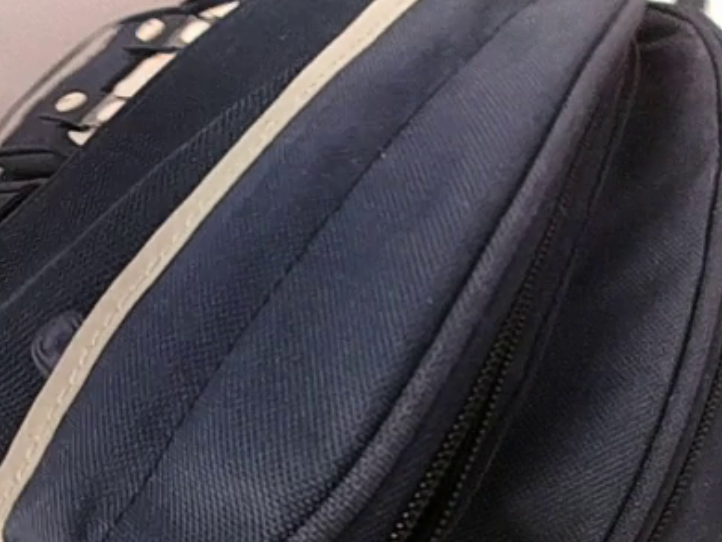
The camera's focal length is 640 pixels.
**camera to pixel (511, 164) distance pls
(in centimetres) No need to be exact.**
Approximately 11 centimetres

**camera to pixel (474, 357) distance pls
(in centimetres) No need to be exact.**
Approximately 10 centimetres

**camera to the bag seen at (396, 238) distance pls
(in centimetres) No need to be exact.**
Approximately 11 centimetres

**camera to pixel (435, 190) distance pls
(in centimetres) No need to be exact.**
Approximately 11 centimetres

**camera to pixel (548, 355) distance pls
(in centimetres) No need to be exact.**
Approximately 12 centimetres

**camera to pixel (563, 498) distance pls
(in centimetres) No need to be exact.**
Approximately 10 centimetres

